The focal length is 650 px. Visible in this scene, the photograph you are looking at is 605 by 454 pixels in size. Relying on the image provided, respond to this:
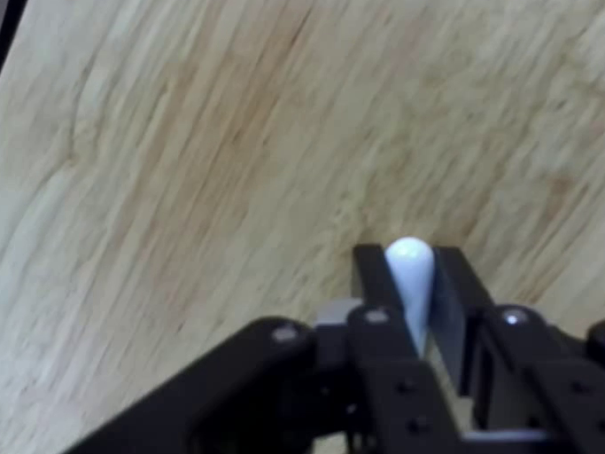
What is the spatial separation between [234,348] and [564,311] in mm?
102

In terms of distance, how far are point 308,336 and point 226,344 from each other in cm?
1.5

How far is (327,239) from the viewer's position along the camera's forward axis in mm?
170

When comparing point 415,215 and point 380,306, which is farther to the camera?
point 415,215

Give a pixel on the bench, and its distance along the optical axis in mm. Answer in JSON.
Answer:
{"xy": [151, 186], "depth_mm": 166}

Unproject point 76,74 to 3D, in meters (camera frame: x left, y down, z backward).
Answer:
(0.055, -0.037, -0.157)

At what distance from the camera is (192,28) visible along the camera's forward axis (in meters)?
0.153

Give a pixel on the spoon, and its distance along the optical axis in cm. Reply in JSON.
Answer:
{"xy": [414, 276], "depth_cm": 16.5}

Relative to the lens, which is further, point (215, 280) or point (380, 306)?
point (215, 280)

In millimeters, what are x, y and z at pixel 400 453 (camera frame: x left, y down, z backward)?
(-12, 29, -83)

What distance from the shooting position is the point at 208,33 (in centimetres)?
15.3

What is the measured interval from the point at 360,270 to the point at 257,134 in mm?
42

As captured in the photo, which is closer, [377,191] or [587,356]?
[587,356]

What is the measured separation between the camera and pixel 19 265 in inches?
6.86

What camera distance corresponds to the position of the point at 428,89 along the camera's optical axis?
0.157 m

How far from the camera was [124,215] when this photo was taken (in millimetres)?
169

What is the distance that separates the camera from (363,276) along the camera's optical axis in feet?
0.492

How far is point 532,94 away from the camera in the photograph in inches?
6.19

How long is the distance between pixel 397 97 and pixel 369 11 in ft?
0.070
